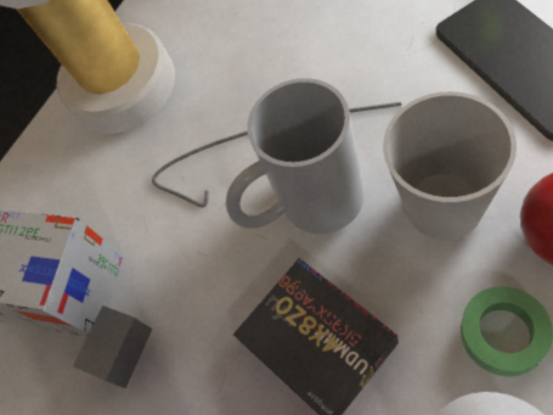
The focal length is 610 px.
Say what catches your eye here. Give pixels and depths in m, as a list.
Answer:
- cup (449, 161): 0.446 m
- block (113, 347): 0.426 m
- mug (300, 136): 0.454 m

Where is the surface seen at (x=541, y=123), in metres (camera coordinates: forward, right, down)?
(0.456, 0.196, -0.062)

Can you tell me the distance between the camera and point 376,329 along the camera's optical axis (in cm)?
40.2

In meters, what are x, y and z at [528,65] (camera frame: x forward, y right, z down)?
(0.479, 0.196, -0.111)

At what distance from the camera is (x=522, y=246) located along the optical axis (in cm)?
43.0

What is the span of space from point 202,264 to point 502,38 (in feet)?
0.988

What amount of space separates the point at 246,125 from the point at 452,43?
7.25 inches

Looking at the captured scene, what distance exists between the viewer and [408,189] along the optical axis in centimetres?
36.8

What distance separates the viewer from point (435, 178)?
1.510 ft

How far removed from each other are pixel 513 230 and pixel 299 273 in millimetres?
153

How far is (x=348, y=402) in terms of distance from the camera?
400mm

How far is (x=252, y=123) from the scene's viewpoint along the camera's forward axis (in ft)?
1.280

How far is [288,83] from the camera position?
39.7 centimetres

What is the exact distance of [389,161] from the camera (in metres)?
0.378

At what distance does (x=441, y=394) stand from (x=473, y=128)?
0.568ft
